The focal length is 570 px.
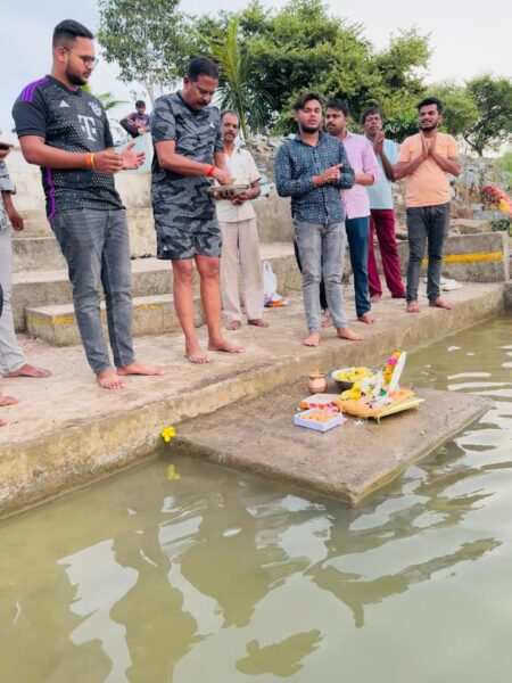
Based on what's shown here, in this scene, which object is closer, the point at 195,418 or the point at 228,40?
the point at 195,418

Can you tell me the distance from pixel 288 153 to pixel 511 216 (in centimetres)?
736

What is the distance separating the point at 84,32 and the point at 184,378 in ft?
6.21

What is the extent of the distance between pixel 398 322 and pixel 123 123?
27.2 ft

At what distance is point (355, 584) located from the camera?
1.78 metres

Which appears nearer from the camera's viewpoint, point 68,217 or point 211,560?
point 211,560

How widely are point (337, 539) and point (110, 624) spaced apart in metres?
0.81

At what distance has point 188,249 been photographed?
3637mm

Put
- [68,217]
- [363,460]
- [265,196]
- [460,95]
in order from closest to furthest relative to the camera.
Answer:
[363,460] < [68,217] < [265,196] < [460,95]

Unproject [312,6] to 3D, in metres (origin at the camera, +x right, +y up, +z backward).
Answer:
(2.11, 12.54, -21.42)

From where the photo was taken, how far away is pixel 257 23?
71.2 ft

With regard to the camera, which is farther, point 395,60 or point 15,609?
point 395,60

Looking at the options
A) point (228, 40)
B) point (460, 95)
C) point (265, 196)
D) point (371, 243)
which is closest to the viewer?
point (371, 243)

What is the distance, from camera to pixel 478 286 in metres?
6.54

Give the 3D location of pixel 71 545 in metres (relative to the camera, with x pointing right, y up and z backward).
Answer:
(-0.69, -0.76, -2.14)

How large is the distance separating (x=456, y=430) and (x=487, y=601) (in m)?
1.34

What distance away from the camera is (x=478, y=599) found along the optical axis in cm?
167

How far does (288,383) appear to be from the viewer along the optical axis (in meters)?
3.70

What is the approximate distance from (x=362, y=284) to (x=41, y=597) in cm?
360

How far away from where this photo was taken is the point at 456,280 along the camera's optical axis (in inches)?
275

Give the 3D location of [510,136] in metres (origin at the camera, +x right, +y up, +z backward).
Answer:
(13.70, 11.06, -30.84)

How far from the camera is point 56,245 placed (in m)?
5.92

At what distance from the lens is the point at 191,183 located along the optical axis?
362 cm
